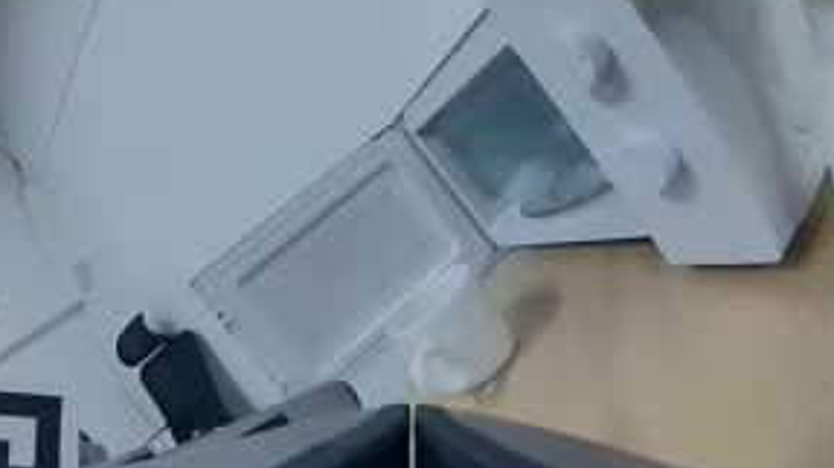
Measured side to side, is the white cup located at <457, 341> larger than 1 inch? (Y/N)
Y
Of the white microwave located at <594, 109> and the white cup located at <457, 341>, which is a longer way from the camera?
the white cup
Report the point-to-point distance between the white cup located at <457, 341> and the white microwave located at <594, 109>.
8.7 inches
